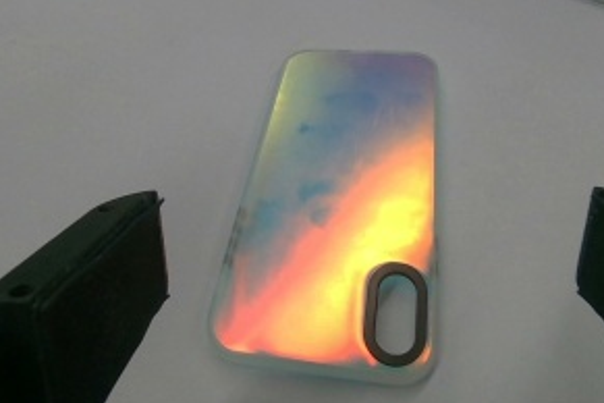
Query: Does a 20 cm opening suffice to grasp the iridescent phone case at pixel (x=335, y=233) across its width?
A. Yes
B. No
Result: A. Yes
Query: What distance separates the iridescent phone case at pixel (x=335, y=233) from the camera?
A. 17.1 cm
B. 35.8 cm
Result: A. 17.1 cm
